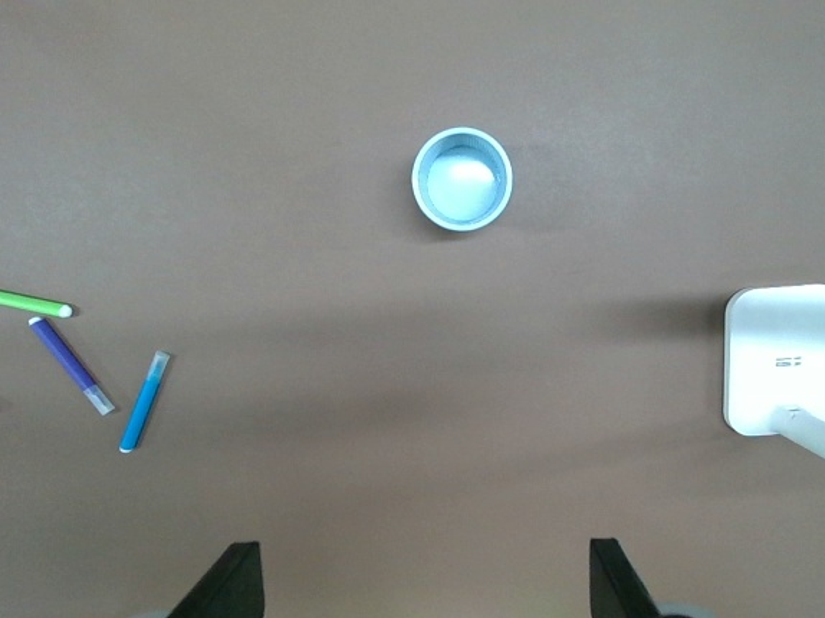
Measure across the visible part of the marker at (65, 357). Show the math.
Real size ≈ 13.2 cm
Edges: (34, 318), (110, 412)
Size in the image = √((110 − 34)² + (412 − 318)²) = 121 px
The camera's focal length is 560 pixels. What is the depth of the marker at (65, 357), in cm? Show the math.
Distance = focal length × real size ÷ size in the image = 560 × 13.2 ÷ 121 = 61.1 cm
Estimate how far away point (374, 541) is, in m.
0.68
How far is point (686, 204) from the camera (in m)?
0.59
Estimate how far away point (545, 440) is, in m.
0.65
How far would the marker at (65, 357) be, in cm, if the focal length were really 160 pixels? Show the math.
Distance = focal length × real size ÷ size in the image = 160 × 13.2 ÷ 121 = 17.5 cm
